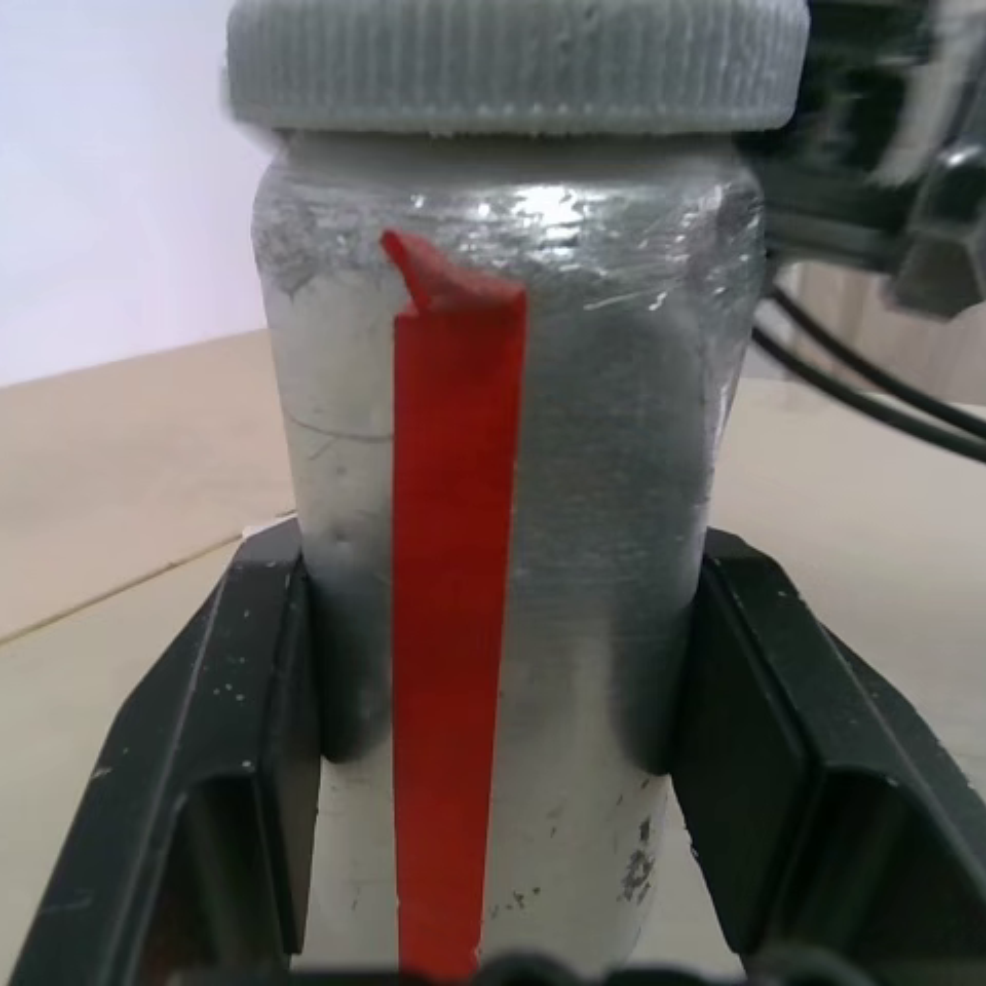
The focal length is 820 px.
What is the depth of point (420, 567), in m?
0.066
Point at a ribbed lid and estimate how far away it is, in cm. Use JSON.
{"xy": [516, 60], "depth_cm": 5.6}
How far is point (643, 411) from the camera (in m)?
0.063
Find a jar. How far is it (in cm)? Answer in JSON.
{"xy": [508, 514], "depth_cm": 6.4}
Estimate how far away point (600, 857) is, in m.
0.084
